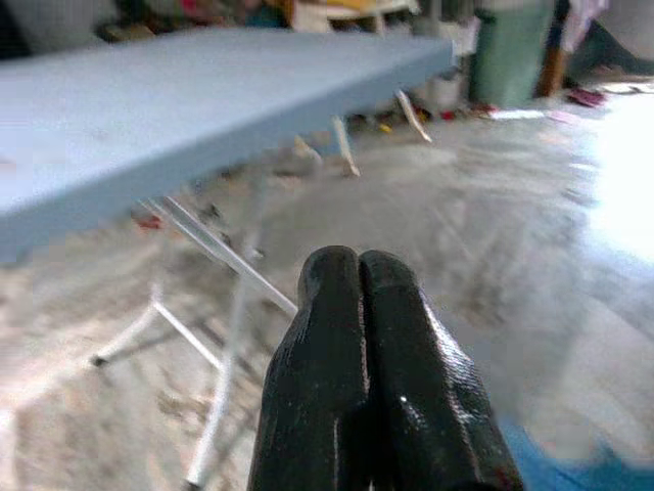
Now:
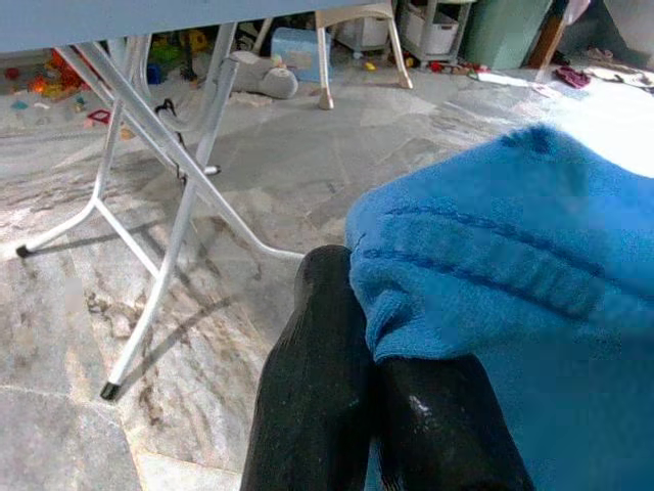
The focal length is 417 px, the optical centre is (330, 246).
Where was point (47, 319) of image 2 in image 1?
[125, 425]
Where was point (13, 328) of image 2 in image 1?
[97, 438]
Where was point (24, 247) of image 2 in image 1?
[96, 356]
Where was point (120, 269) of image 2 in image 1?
[184, 365]
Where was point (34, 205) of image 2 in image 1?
[101, 314]
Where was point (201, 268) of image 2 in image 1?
[260, 352]
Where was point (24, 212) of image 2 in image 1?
[93, 322]
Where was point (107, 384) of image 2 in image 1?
[186, 483]
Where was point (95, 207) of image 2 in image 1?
[155, 308]
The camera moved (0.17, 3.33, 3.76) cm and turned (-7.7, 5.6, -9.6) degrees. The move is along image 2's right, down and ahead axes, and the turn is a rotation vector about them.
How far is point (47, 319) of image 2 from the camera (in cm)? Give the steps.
In image 1: (125, 425)
Lens distortion: small
Corrected for the turn = (125, 425) rotated by (7.7, -5.6, 9.6) degrees = (59, 330)
Parallax in x = 59 - 47 = 12 px
Pixels from centre = 59 - 330 = -271 px
Depth = (focal length · move right - pixels from centre · move ahead) / parallax = (417 · 0.17 - (-271) · 3.76) / 12 = (70.89 - (-1018.96)) / 12 = 1089.85 / 12 = 90.8 cm
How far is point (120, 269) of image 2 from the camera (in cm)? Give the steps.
In image 1: (184, 365)
Lens distortion: small
Corrected for the turn = (184, 365) rotated by (7.7, -5.6, 9.6) degrees = (127, 281)
Parallax in y = 281 - 269 = 12 px
Pixels from centre = 281 - 246 = 35 px
Depth = (focal length · move down - pixels from centre · move ahead) / parallax = (417 · 3.33 - 35 · 3.76) / 12 = (1388.61 - 131.6) / 12 = 1257.01 / 12 = 104.8 cm
